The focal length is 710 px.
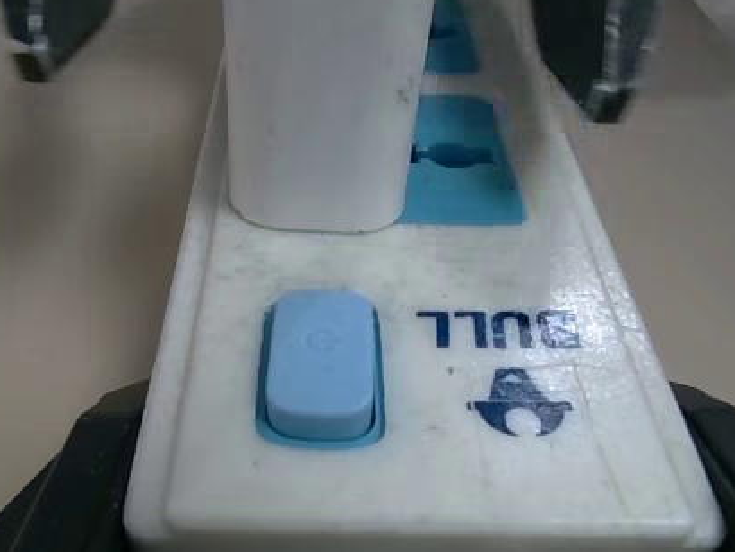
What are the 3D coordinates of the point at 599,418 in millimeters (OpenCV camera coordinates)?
(25, 15, 76)

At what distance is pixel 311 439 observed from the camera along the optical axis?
7.2 centimetres

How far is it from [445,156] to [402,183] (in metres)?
0.020

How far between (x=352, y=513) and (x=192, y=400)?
0.021m

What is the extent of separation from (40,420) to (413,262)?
64 mm

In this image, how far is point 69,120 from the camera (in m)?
0.169

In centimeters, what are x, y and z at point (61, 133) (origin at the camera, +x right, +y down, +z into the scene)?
(-7.2, -3.4, 16.5)

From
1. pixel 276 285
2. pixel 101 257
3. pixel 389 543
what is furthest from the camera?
pixel 101 257

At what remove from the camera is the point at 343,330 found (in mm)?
78

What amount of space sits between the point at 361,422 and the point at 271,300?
2.2 centimetres

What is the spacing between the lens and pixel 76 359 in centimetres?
11.6

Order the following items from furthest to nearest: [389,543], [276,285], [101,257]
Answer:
[101,257] → [276,285] → [389,543]

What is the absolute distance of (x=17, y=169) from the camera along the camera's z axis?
0.153 meters

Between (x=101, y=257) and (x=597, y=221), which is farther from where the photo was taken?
(x=101, y=257)

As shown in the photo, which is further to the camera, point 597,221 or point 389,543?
point 597,221

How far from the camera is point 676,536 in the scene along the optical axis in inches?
2.63

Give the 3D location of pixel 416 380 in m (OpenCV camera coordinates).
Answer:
(0.005, 0.012, 0.078)

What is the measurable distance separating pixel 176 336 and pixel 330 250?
23 millimetres

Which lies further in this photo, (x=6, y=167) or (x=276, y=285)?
(x=6, y=167)

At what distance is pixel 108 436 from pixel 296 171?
3.9 cm

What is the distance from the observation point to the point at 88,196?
0.485 feet

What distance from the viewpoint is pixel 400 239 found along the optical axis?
0.094 m

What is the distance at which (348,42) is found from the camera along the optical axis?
80 millimetres
